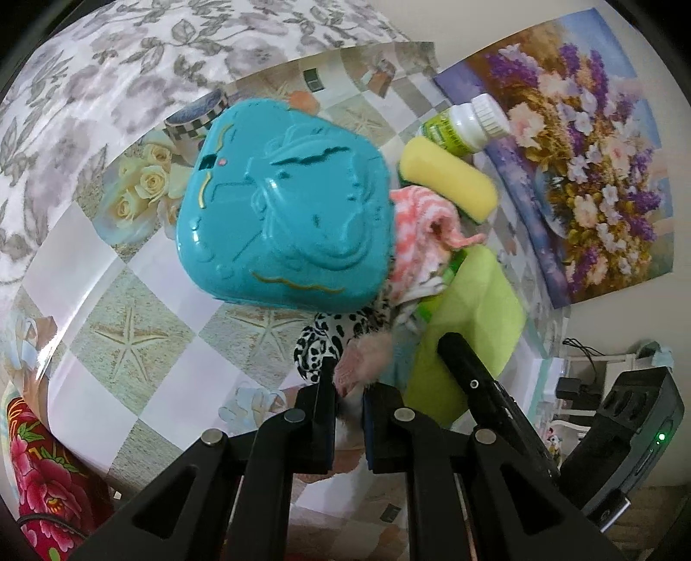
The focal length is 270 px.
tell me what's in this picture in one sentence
a black gripper reaches over a table with a patterned cover, where a teal plastic case, some crumpled cloths, a yellow block and a small bottle are sitting, with a flower picture off to the side.

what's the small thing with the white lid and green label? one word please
bottle

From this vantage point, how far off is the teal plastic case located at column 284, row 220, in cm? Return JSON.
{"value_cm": 7.9}

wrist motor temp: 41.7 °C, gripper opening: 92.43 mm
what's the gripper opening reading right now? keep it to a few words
92.43 mm

